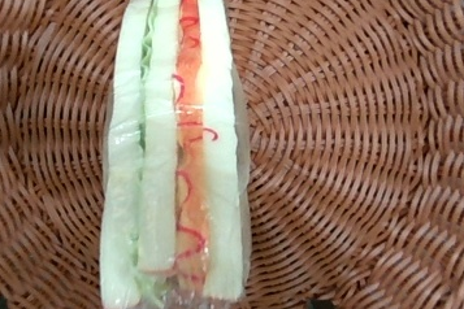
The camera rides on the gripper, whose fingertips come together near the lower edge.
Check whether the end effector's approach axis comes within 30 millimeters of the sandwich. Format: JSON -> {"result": false}
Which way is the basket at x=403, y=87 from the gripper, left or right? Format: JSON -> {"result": "right"}
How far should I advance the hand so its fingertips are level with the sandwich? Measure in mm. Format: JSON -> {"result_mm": 22}
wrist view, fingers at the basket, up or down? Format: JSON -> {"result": "up"}
